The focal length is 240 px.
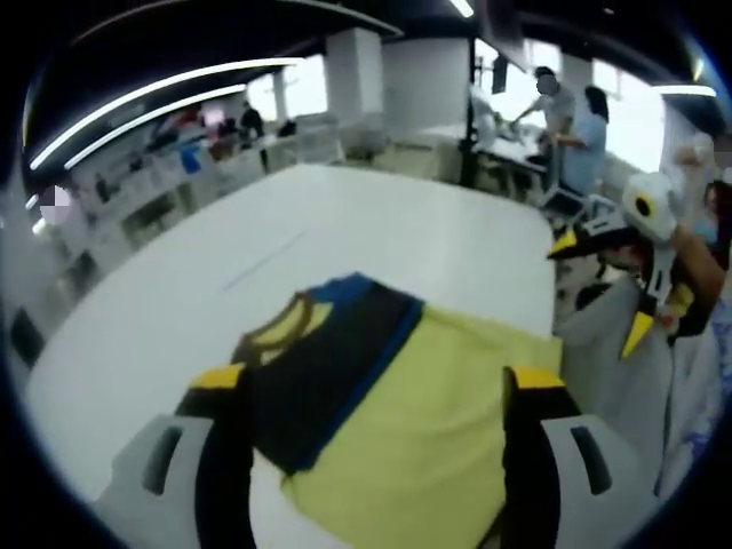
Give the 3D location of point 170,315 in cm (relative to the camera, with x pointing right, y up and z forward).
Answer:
(-42.6, -9.9, 37.1)

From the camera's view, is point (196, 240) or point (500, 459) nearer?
point (500, 459)

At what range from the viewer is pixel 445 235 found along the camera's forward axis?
548 millimetres

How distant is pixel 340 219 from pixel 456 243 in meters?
0.306

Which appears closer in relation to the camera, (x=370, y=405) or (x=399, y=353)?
(x=370, y=405)

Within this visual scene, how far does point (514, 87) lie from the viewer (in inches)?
105.82

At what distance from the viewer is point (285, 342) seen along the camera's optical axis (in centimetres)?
33.3

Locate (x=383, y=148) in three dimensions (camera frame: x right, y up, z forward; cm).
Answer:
(14.4, 182.6, 339.5)

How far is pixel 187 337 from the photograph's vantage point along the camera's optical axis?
1.088ft

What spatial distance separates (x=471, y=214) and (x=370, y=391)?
1.765ft

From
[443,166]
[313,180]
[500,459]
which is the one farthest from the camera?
[443,166]

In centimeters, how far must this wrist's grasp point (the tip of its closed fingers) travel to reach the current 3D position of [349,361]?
19.8

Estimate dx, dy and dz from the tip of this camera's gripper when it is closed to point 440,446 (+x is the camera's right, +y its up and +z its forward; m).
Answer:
(0.077, -0.148, 0.086)

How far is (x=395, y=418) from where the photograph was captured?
0.802 feet

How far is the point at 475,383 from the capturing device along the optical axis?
269 millimetres

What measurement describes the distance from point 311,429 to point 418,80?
5.089 meters

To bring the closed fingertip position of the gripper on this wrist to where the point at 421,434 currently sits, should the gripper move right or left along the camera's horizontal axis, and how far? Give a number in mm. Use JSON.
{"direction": "right", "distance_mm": 56}

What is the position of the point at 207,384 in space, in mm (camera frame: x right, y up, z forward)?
(-67, -47, 72)

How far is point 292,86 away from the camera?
4228mm

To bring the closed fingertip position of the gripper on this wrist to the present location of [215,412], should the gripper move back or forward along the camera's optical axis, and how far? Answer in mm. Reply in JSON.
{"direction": "back", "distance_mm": 65}

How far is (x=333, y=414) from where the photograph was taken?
0.247m

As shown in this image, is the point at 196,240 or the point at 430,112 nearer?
the point at 196,240

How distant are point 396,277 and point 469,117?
2.550ft

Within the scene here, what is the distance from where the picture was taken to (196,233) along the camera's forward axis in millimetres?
643

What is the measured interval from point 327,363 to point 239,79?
265.28 inches

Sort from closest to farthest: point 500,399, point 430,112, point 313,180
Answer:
point 500,399 → point 313,180 → point 430,112

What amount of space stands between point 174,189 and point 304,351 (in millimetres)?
3080
